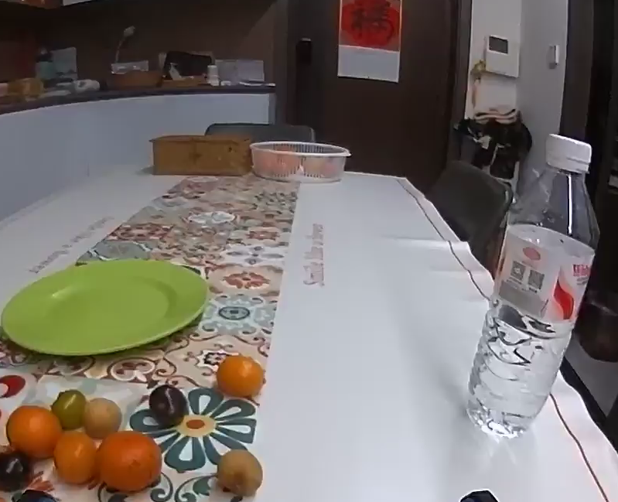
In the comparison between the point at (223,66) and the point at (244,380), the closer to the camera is the point at (244,380).
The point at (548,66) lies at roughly 1.88 m from the camera.
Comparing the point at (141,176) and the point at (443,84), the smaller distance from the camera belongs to the point at (141,176).
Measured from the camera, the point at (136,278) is 0.53 m away.
